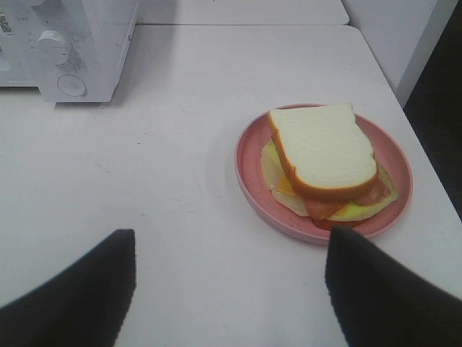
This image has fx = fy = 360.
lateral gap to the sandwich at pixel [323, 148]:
right by 11.1 centimeters
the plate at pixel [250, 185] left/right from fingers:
right by 2.8 centimeters
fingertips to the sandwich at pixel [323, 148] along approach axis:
28.5 centimeters
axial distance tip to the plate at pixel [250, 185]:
28.7 centimeters
